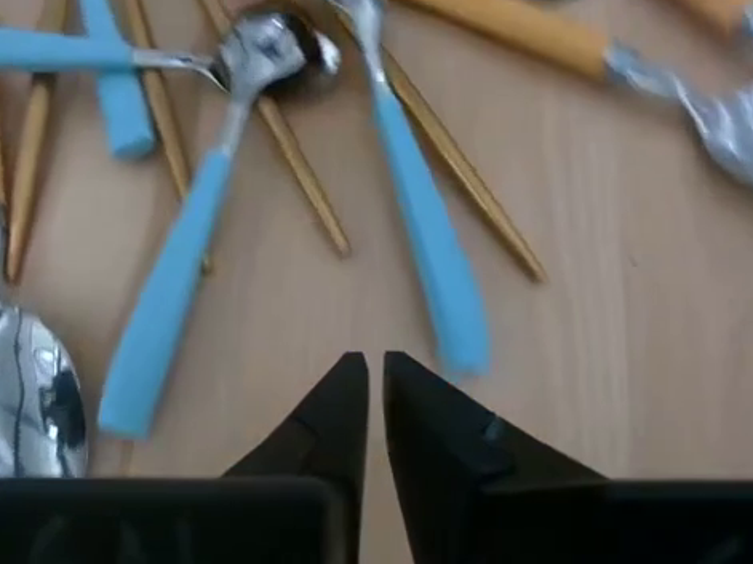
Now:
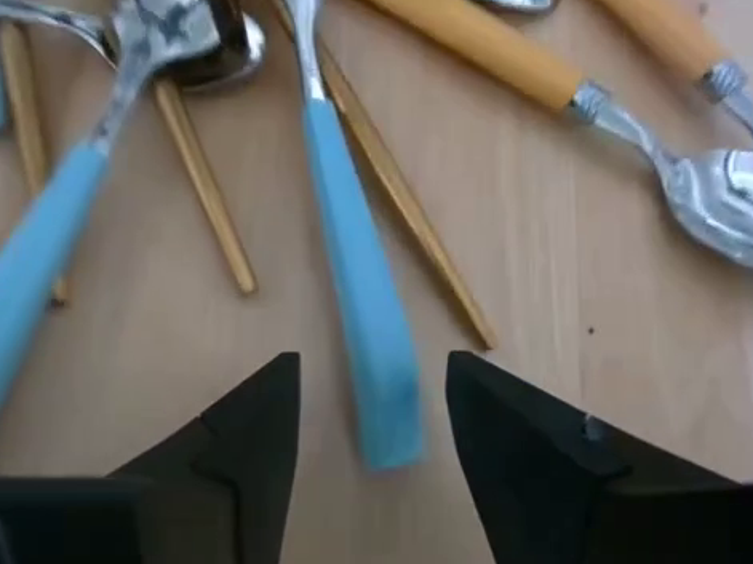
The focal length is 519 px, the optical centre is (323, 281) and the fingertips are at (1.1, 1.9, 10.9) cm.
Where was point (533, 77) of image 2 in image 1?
[566, 49]
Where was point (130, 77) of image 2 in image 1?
[239, 98]
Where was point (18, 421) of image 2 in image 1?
[190, 358]
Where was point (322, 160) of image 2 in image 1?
[392, 145]
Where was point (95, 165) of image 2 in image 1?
[221, 169]
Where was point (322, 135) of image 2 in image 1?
[390, 126]
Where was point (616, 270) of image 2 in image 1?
[655, 208]
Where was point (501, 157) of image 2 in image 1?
[545, 120]
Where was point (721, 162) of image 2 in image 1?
[749, 102]
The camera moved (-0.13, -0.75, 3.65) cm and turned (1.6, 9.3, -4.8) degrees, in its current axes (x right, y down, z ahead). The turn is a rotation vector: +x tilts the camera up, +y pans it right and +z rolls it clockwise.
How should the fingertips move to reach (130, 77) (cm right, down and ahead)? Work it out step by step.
Match in image 1: (239, 98)
Lens distortion: small
Corrected for the turn = (239, 98) rotated by (-1.6, -9.3, 4.8) degrees = (167, 97)
Parallax in x = 167 - 130 = 37 px
Pixels from centre = 167 - 323 = -156 px
Depth = (focal length · move right - pixels from centre · move ahead) / parallax = (519 · (-0.13) - (-156) · 3.65) / 37 = (-67.47 - (-569.4)) / 37 = 501.93 / 37 = 13.6 cm
Right of the camera = (x - centre x) · depth / focal length = (130 - 323) · 13.6 / 519 = -5.1 cm
Down from the camera = (y - centre y) · depth / focal length = (77 - 281) · 13.6 / 519 = -5.3 cm
From the fingertips = (right, down, depth) - fingertips = (-5.1, -5.3, 13.6) - (1.1, 1.9, 10.9) = (-6.2, -7.2, 2.7) cm
Is that point where the fingertips would close? no
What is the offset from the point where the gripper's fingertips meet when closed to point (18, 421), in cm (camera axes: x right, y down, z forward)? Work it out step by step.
Match in image 1: (190, 358)
Lens distortion: small
Corrected for the turn = (190, 358) rotated by (-1.6, -9.3, 4.8) degrees = (88, 362)
Parallax in x = 88 - 18 = 70 px
Pixels from centre = 88 - 323 = -235 px
Depth = (focal length · move right - pixels from centre · move ahead) / parallax = (519 · (-0.13) - (-235) · 3.65) / 70 = (-67.47 - (-857.75)) / 70 = 790.28 / 70 = 11.3 cm
Right of the camera = (x - centre x) · depth / focal length = (18 - 323) · 11.3 / 519 = -6.6 cm
Down from the camera = (y - centre y) · depth / focal length = (421 - 281) · 11.3 / 519 = 3.0 cm
From the fingertips = (right, down, depth) - fingertips = (-6.6, 3.0, 11.3) - (1.1, 1.9, 10.9) = (-7.7, 1.1, 0.4) cm
Is that point where the fingertips would close? no
